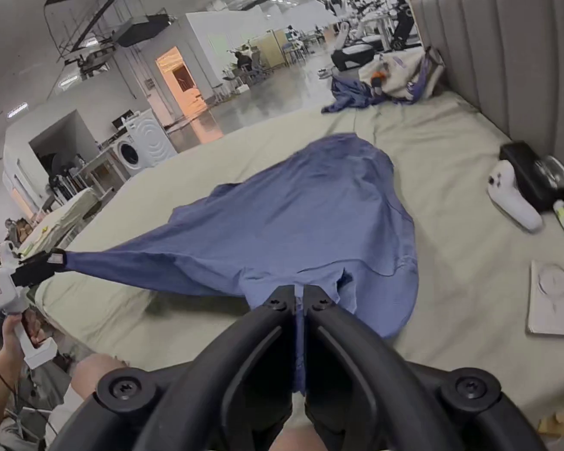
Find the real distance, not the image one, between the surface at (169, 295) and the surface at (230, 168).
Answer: Around 50.9 centimetres
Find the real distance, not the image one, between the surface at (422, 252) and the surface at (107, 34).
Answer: Around 875.5 centimetres
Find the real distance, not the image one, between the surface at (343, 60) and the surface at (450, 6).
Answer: Around 365.6 centimetres
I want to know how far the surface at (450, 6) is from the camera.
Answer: Around 33.9 centimetres
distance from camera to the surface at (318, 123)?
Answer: Around 83.3 centimetres
